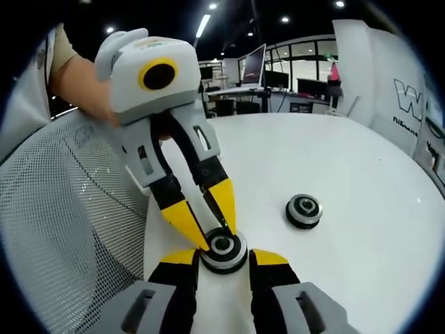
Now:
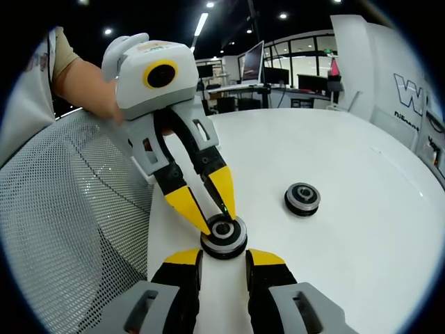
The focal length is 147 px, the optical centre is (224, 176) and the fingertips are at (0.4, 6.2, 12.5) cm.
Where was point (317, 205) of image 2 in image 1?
[318, 219]
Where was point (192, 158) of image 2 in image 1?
[192, 168]
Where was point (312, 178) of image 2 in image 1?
[313, 188]
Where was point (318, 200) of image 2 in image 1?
[319, 213]
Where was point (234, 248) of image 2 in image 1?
[233, 264]
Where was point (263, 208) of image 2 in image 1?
[264, 220]
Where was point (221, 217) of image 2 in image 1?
[221, 231]
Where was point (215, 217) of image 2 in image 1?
[214, 231]
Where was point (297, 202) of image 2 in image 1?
[299, 216]
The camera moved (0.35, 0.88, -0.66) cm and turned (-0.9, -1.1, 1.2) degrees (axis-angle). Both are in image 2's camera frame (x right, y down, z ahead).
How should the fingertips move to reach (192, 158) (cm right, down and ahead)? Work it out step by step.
Same point in image 1: (192, 168)
Lens distortion: small
With the camera's turn undone = (192, 168) rotated by (0.9, 1.1, -1.2) degrees = (195, 166)
Parallax in y = 166 - 158 = 8 px, too small to triangulate
Estimated depth ~ 13.1 cm
Right of the camera = (x - centre x) * depth / focal length = (192 - 224) * 13.1 / 147 = -2.9 cm
Down from the camera = (y - centre y) * depth / focal length = (158 - 176) * 13.1 / 147 = -1.6 cm
From the fingertips = (right, down, depth) - fingertips = (-2.9, -1.6, 13.1) - (0.4, 6.2, 12.5) = (-3.3, -7.8, 0.6) cm
If I closed now, would that point be between the fingertips? no
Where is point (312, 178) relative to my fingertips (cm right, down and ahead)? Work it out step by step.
Same point in image 1: (313, 188)
Lens distortion: too large to triangulate
Estimated depth ~ 19.5 cm
Right of the camera ~ 13.4 cm
Down from the camera ~ 0.3 cm
From the fingertips = (right, down, depth) - fingertips = (13.4, 0.3, 19.5) - (0.4, 6.2, 12.5) = (13.0, -5.9, 7.0) cm
If I closed now, would that point be between the fingertips? no
